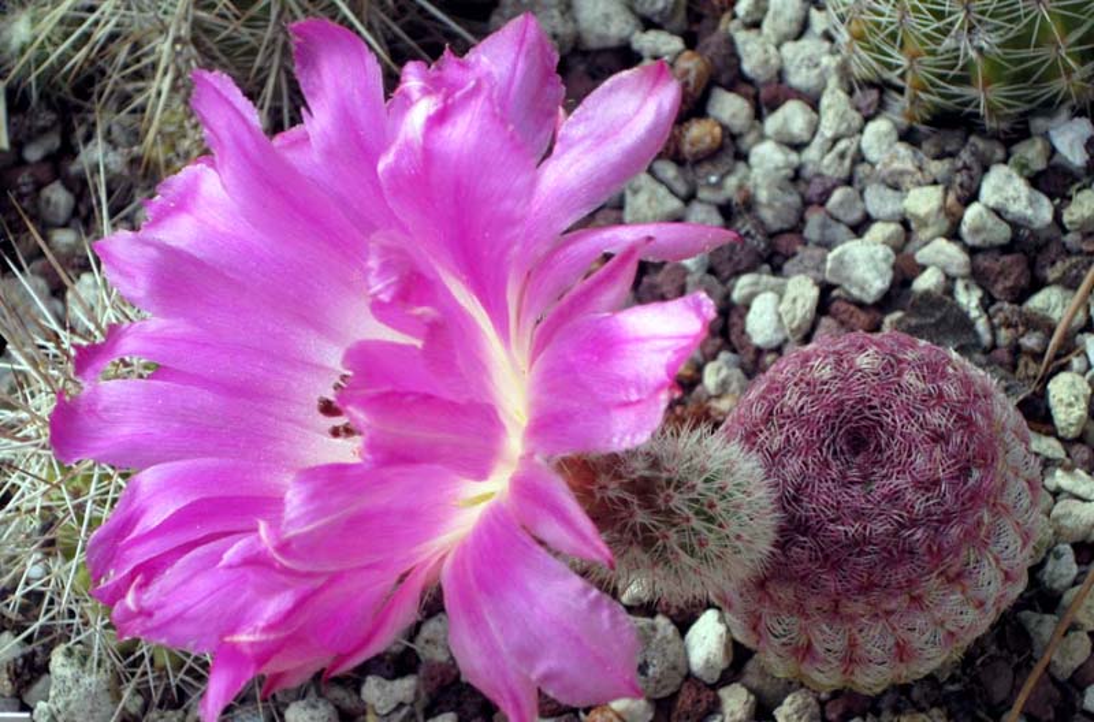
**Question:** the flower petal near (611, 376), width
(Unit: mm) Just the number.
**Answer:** 15

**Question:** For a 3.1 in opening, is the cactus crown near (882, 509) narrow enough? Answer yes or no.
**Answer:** yes

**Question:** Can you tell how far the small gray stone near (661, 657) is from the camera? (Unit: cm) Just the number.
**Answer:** 34.5

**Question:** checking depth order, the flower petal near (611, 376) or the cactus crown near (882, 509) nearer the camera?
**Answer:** flower petal

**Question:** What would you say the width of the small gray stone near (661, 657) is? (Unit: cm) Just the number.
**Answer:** 0.8

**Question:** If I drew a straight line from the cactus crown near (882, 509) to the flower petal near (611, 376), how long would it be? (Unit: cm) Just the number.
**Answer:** 6.6

